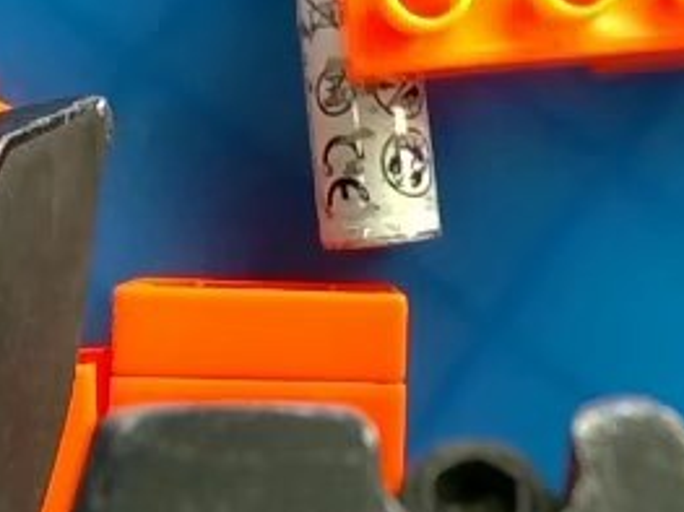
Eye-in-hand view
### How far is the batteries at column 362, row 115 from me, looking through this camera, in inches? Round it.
4 in

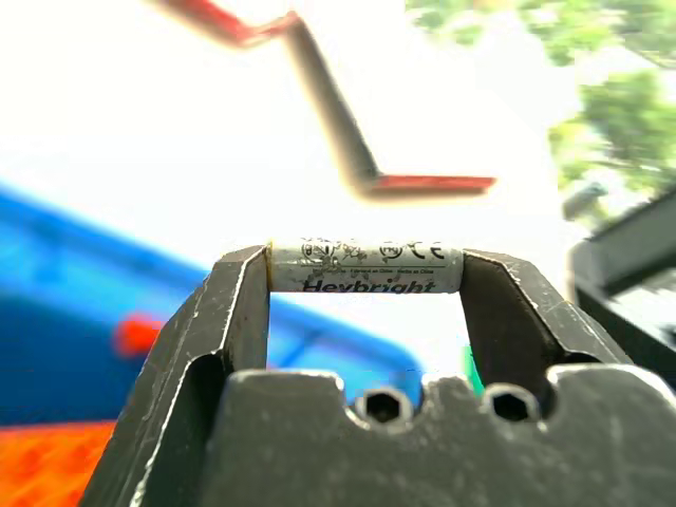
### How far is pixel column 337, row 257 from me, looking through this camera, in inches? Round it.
4 in

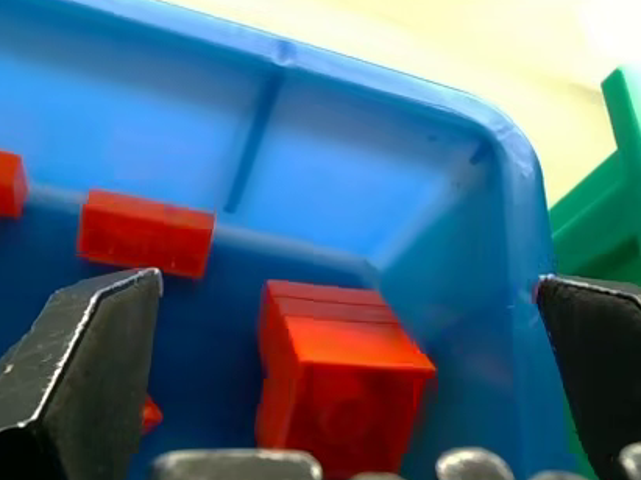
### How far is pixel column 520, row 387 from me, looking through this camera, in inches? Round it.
5 in

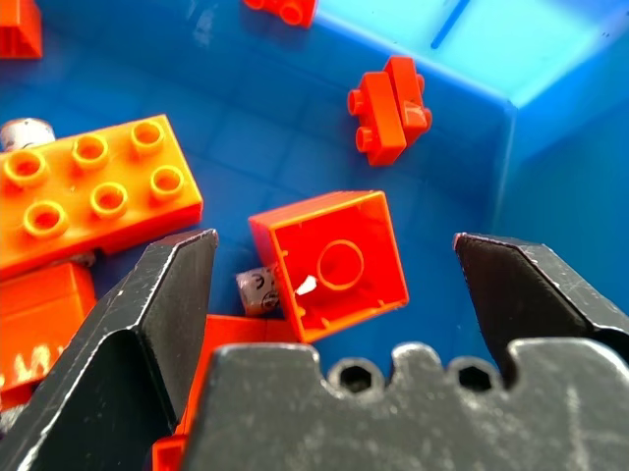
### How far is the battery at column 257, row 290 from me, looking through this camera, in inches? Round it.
5 in

